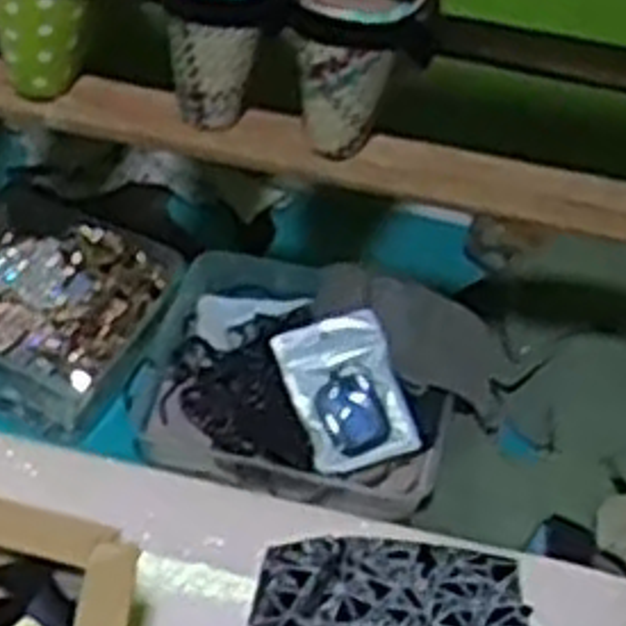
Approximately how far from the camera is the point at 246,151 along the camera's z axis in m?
0.756

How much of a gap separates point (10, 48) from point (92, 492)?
245 mm

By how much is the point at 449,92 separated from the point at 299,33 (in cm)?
24.0

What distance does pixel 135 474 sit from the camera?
71.2 centimetres

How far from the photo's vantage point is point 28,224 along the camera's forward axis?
954mm

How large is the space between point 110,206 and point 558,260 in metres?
0.362

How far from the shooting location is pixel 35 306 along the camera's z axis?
865mm

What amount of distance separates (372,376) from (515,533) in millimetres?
185

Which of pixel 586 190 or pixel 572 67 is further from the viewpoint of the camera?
pixel 572 67

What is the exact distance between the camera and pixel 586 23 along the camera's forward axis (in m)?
0.954

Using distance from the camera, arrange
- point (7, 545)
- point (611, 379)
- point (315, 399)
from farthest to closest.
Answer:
1. point (611, 379)
2. point (315, 399)
3. point (7, 545)

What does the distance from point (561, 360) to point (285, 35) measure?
1.162ft

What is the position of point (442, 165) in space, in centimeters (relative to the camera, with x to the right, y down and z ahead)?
(7.2, -8.2, 75.3)

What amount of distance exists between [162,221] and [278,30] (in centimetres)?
42.3

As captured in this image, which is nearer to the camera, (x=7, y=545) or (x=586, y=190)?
(x=7, y=545)

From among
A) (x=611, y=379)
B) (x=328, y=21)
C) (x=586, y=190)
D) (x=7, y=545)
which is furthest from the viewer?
(x=611, y=379)

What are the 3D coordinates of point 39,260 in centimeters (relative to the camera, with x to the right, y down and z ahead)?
(-18.2, -3.5, 88.1)

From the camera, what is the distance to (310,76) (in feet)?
2.318

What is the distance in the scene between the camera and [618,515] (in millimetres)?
873

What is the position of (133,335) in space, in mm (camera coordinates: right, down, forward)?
(-122, 15, 897)

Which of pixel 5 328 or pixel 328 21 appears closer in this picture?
pixel 328 21

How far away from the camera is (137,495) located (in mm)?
712

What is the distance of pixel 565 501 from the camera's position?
94.1 centimetres
